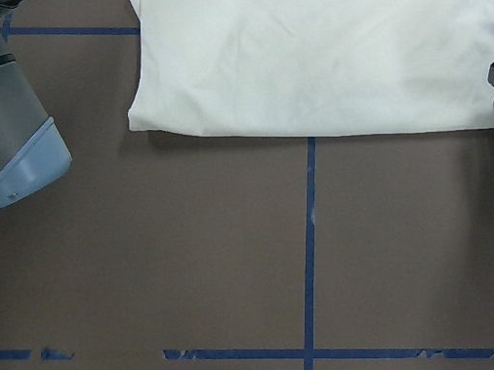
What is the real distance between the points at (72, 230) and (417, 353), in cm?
42.2
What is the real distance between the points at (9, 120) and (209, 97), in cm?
30.3
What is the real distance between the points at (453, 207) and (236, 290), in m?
0.27
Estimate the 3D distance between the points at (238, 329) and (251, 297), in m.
0.04
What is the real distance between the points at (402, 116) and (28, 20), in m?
0.51
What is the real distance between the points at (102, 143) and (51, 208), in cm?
9.7
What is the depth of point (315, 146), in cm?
84.8
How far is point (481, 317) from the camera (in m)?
0.78
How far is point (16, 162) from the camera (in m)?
0.55
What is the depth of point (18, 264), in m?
0.79
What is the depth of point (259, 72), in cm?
86.0
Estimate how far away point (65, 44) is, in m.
0.89
